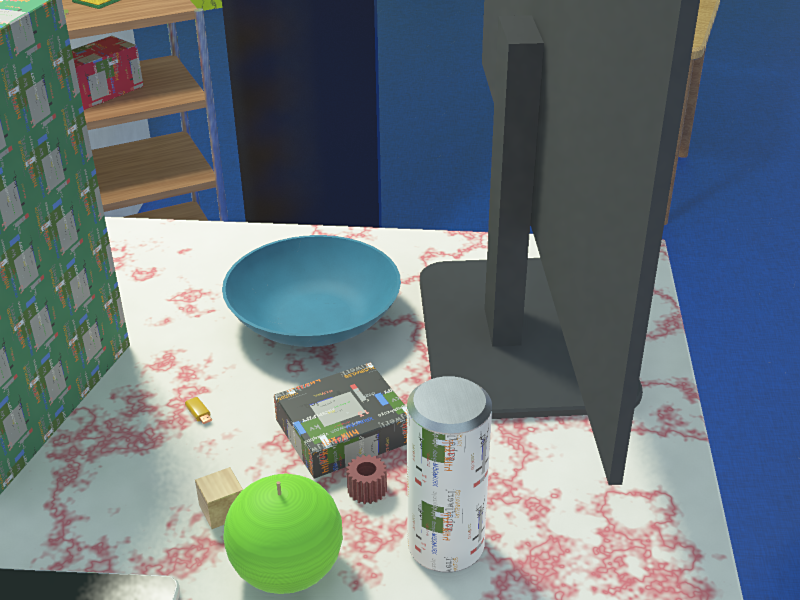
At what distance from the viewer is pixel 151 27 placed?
373.5 centimetres

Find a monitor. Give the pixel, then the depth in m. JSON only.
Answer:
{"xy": [581, 209], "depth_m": 0.645}

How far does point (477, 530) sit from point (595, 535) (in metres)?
0.096

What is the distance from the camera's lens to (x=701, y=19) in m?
2.488

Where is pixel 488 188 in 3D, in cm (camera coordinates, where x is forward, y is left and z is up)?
(276.7, -23.3, 29.4)

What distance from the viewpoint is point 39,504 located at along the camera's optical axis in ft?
2.505

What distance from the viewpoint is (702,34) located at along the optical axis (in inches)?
94.92

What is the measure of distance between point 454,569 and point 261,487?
14.2 centimetres

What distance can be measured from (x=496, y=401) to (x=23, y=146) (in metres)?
0.402

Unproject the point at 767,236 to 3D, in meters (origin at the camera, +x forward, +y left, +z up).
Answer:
(2.561, -0.898, 0.155)

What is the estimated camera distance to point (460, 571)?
71.0 centimetres

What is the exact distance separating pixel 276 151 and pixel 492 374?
1436 millimetres

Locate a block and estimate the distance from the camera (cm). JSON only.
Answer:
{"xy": [217, 495], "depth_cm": 73.3}

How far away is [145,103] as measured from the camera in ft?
5.716

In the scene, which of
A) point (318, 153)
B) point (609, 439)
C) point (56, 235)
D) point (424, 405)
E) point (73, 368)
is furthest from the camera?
point (318, 153)

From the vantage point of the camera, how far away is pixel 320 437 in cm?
77.8

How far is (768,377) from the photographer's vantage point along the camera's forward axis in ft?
6.968

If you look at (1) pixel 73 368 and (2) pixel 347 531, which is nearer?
(2) pixel 347 531

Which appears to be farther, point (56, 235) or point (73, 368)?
point (73, 368)
